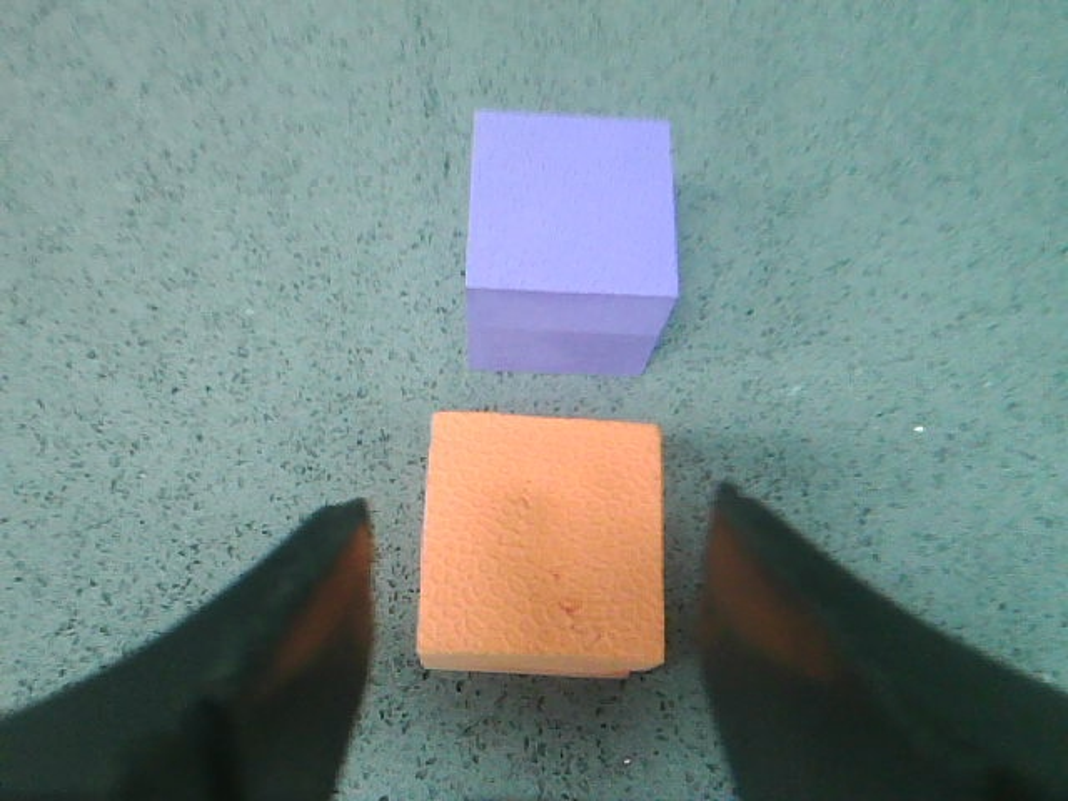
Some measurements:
- Determine whether the purple cube is wider than 8 cm.
- no
- Can u tell how long the purple cube is
- 8.4 cm
- From this vantage point, how far off is the purple cube?
- 23.3 cm
